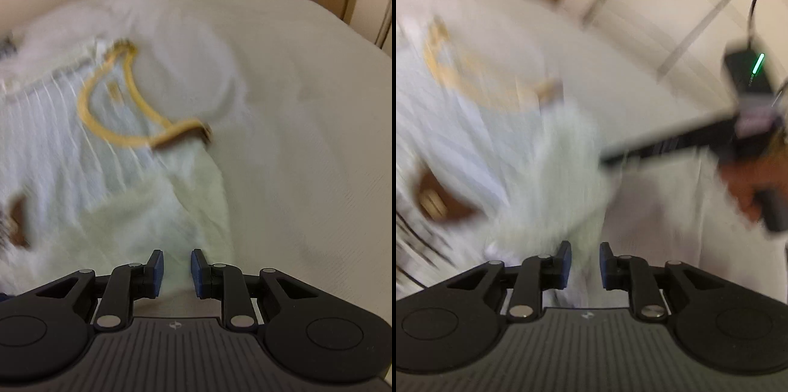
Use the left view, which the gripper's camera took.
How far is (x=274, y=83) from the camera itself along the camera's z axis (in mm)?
278

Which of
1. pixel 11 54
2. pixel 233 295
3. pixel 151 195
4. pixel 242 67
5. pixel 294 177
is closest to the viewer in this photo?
pixel 233 295

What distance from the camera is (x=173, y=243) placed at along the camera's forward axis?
14.8 cm

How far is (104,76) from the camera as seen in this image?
0.278 metres

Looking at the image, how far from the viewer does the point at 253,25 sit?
38.6 centimetres

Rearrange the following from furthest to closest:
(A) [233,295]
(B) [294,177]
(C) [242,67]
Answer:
(C) [242,67], (B) [294,177], (A) [233,295]

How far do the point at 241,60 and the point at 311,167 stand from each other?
208 mm

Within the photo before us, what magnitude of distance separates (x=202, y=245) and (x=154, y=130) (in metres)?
0.141

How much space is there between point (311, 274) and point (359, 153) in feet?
0.578

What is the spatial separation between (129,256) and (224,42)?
1.237ft

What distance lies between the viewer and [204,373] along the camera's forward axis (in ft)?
0.127

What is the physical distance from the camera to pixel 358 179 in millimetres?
206

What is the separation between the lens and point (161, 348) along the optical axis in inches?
1.82

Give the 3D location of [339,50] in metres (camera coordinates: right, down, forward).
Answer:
(0.373, -0.370, 0.391)

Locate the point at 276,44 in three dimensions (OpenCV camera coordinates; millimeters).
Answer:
(166, -299, 348)

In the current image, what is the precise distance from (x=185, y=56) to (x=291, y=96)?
16.9 cm

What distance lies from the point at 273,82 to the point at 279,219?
20.9 centimetres

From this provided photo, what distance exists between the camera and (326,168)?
0.211 m

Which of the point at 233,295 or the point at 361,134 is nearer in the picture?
the point at 233,295

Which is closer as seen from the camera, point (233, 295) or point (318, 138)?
point (233, 295)

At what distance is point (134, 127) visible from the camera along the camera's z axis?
0.232 metres

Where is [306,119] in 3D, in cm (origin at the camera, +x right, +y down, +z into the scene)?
(14.0, -9.6, 24.6)

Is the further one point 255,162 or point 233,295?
point 255,162
